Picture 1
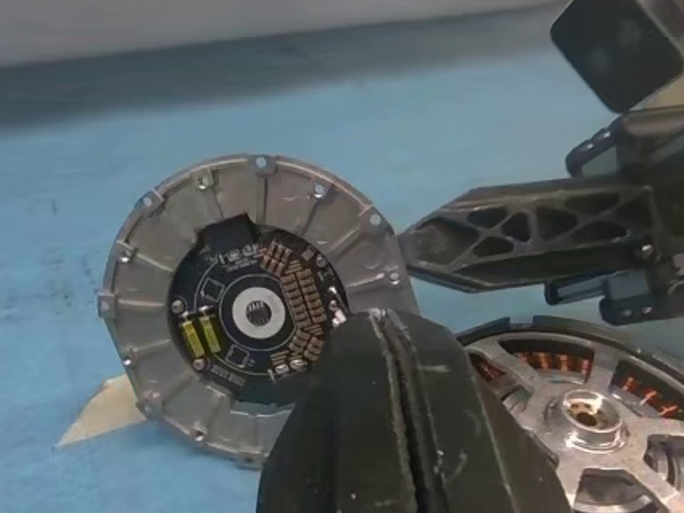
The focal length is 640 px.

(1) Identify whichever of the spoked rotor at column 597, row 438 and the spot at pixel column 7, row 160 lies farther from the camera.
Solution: the spot at pixel column 7, row 160
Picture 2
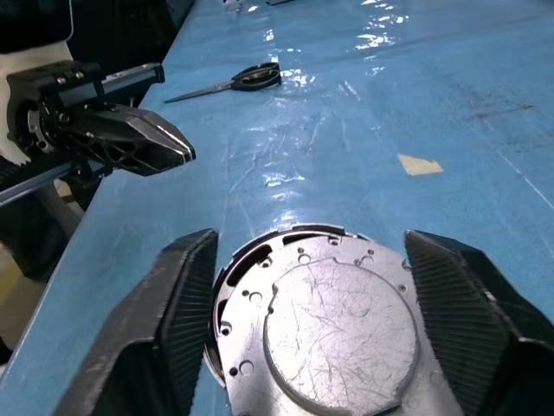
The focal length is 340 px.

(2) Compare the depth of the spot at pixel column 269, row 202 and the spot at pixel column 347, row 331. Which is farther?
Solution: the spot at pixel column 269, row 202
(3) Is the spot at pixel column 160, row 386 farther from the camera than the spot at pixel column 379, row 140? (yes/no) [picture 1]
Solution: no
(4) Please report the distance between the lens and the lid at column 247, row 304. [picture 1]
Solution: 181 mm
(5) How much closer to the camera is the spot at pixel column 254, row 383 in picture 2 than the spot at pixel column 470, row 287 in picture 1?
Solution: 102 mm
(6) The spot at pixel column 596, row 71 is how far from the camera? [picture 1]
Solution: 212 mm
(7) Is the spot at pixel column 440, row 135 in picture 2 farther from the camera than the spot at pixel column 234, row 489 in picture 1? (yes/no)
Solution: yes
